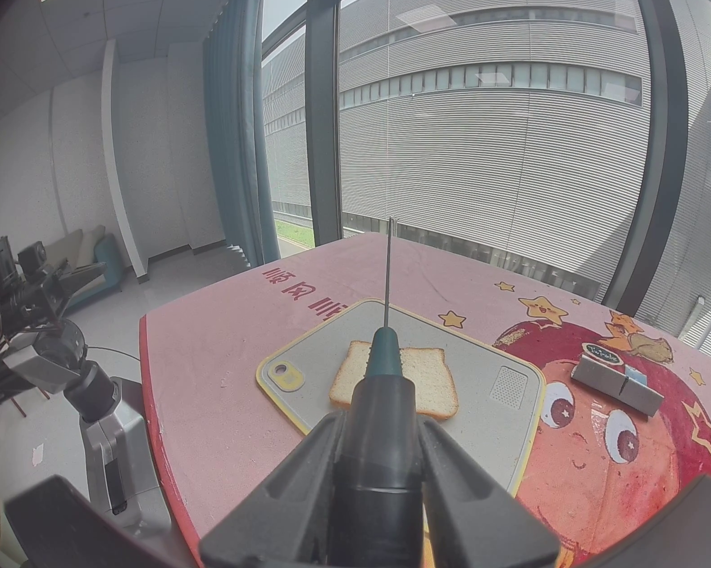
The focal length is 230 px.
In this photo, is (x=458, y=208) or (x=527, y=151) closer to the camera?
(x=527, y=151)

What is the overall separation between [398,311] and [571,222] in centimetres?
73.6

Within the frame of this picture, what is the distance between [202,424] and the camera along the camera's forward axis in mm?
177

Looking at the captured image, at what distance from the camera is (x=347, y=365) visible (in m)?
0.217

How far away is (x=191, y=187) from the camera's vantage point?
2.659 metres

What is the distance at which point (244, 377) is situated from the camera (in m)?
0.228

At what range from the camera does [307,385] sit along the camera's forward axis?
0.697 ft

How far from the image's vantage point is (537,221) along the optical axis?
0.658 m

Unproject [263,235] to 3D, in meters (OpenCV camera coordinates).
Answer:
(-0.719, -0.382, 1.781)

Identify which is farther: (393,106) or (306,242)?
(306,242)

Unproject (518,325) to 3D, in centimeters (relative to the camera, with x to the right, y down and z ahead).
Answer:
(22.2, 5.5, 27.2)

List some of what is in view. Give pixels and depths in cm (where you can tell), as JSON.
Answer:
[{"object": "bread", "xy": [426, 381], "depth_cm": 19.5}, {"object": "knife", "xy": [387, 274]}]

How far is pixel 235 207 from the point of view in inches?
78.48

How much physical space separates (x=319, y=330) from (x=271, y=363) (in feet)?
0.232

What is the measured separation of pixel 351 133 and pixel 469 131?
0.657 meters

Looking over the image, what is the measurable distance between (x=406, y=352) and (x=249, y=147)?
6.109ft

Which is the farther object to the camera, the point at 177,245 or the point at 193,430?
the point at 177,245

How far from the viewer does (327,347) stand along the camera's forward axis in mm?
258
